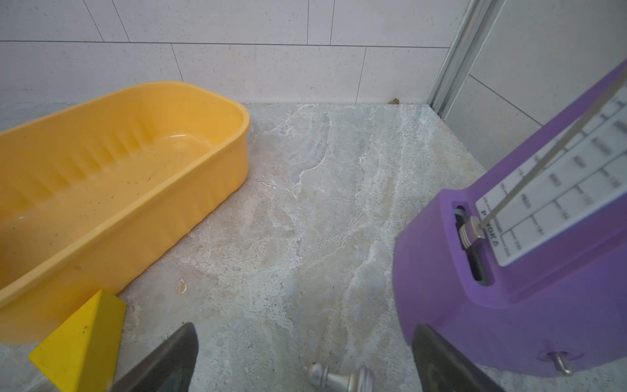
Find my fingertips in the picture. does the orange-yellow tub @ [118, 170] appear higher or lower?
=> higher
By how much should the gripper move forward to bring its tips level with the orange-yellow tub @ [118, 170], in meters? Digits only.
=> 0.183
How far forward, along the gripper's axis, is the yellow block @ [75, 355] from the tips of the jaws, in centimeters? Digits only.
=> 1.4
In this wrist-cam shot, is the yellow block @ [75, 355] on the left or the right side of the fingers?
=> left
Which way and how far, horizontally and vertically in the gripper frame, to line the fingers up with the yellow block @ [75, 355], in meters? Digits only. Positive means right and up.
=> -0.133, -0.040
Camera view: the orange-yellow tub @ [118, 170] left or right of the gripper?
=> left
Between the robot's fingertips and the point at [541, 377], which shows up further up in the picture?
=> the robot's fingertips
